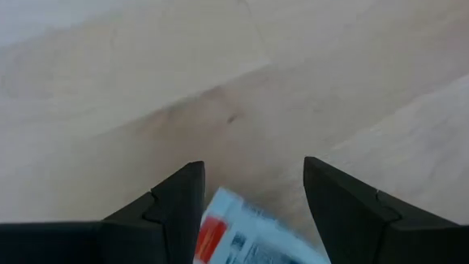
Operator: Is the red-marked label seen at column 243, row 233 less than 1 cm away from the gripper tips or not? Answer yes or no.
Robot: No.
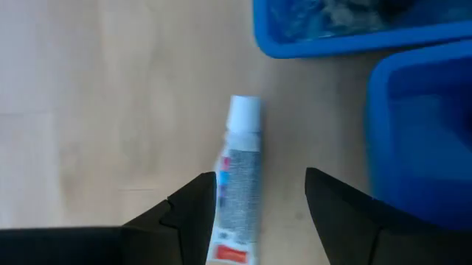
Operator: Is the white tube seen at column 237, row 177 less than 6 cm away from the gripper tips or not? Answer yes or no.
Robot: Yes.
